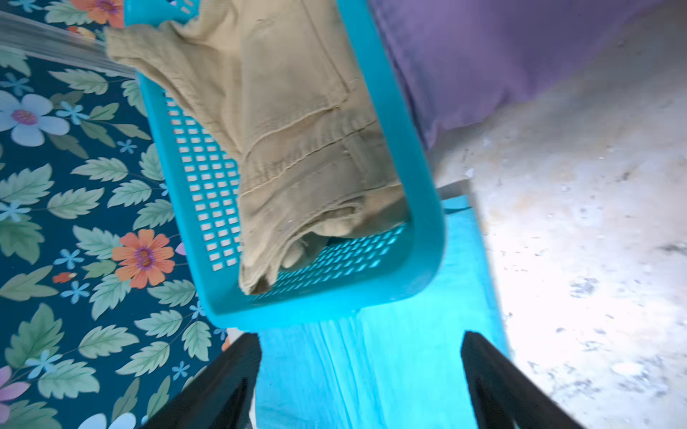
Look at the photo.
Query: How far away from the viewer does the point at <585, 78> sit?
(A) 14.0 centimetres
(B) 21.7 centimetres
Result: A
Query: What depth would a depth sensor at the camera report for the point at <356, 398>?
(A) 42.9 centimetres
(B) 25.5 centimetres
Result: B
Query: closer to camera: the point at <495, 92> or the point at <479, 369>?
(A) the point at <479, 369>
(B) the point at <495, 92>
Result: A
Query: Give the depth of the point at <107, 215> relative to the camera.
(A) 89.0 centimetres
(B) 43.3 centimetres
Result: B
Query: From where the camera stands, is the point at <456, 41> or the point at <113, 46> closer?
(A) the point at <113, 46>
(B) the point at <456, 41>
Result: B
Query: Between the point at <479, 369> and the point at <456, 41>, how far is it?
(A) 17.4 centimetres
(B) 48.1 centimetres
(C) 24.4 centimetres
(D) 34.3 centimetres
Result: A
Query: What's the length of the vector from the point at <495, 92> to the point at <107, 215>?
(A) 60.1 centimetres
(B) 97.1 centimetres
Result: A
